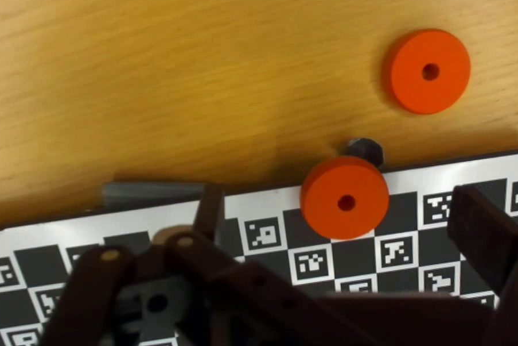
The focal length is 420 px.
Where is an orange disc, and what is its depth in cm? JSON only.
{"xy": [343, 185], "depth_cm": 17.2}
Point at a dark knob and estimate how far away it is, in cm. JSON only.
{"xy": [366, 149], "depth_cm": 19.0}
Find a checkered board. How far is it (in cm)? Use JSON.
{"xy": [74, 228], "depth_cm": 18.4}
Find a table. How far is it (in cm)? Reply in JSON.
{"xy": [63, 76], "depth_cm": 18.7}
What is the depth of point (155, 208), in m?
0.183
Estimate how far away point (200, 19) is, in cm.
18.4
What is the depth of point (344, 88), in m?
0.194
